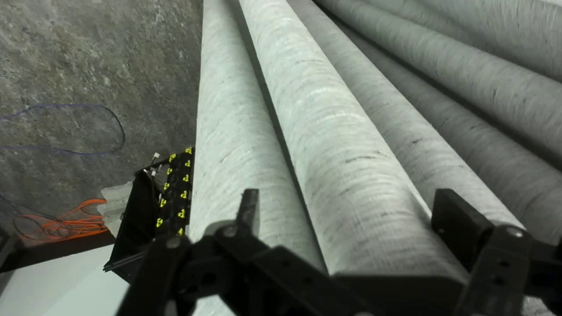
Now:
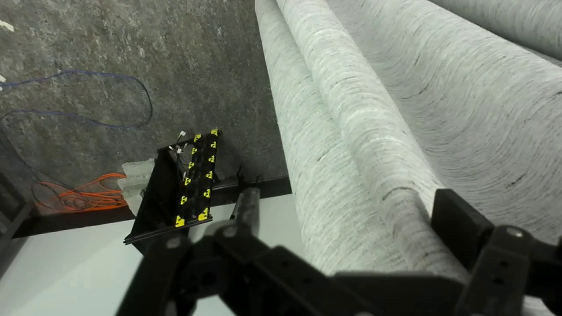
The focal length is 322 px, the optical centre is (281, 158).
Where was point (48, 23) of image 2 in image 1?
[10, 62]
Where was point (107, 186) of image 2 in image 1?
[89, 212]
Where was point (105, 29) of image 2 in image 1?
[68, 62]
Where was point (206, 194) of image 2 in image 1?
[181, 214]
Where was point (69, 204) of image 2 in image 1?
[53, 233]
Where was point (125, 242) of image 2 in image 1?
[105, 269]
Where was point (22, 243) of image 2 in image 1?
[9, 277]
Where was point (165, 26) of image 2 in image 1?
[126, 54]
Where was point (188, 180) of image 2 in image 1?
[163, 201]
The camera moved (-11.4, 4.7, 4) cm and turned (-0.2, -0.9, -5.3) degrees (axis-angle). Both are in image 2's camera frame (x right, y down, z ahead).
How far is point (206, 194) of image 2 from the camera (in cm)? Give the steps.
Same point in image 1: (181, 214)
Lens distortion: small
With the camera's turn undone = (181, 214) rotated by (0.2, 0.9, 5.3) degrees = (182, 203)
Disparity in x = 182 − 206 = -24 px
Pixels from centre = 182 − 281 = -99 px
Depth = (focal length × move right − pixels from centre × move ahead) ÷ disparity = (322 × (-11.4) − (-99) × 4) ÷ (-24) = (-3670.8 − (-396)) ÷ (-24) = -3274.8 ÷ (-24) = 136.5 cm
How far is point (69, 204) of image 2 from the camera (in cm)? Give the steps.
Same point in image 1: (53, 233)
Lens distortion: small
With the camera's turn undone = (53, 233) rotated by (0.2, 0.9, 5.3) degrees = (55, 210)
Disparity in x = 55 − 69 = -14 px
Pixels from centre = 55 − 281 = -226 px
Depth = (focal length × move right − pixels from centre × move ahead) ÷ disparity = (322 × (-11.4) − (-226) × 4) ÷ (-14) = (-3670.8 − (-904)) ÷ (-14) = -2766.8 ÷ (-14) = 197.6 cm
